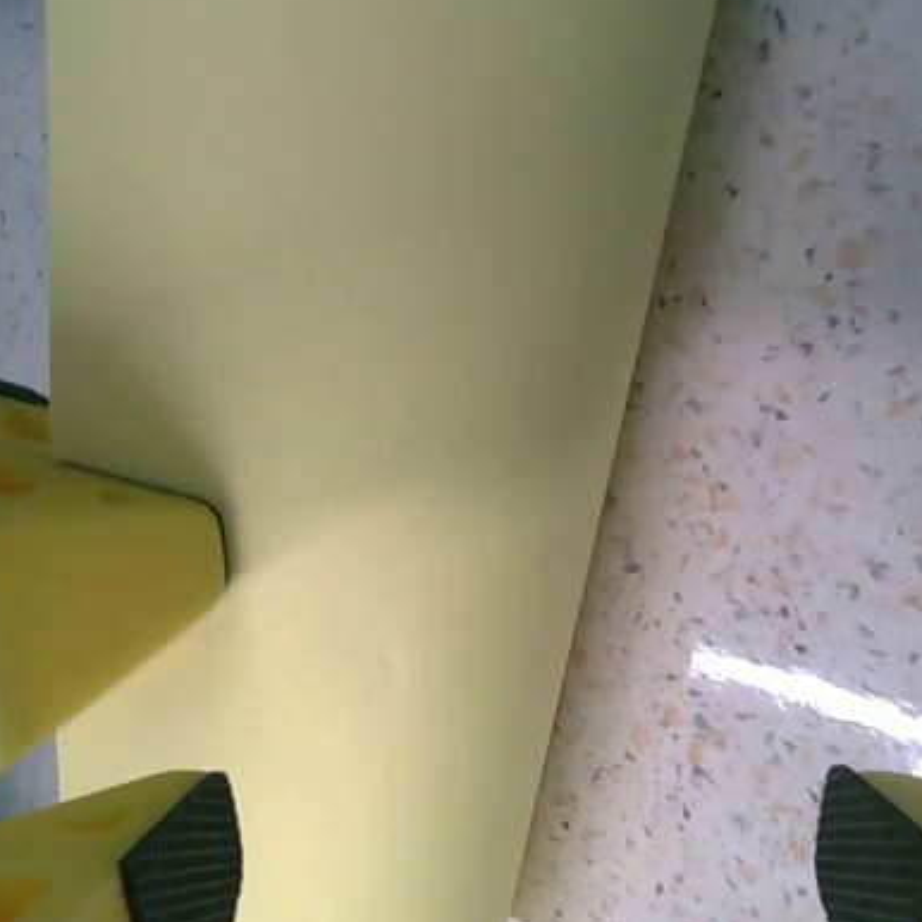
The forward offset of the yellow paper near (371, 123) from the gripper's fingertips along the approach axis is 0.048m.
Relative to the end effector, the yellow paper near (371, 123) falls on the left.
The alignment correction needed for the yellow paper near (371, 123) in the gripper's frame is 0.018m to the left and 0.060m up.
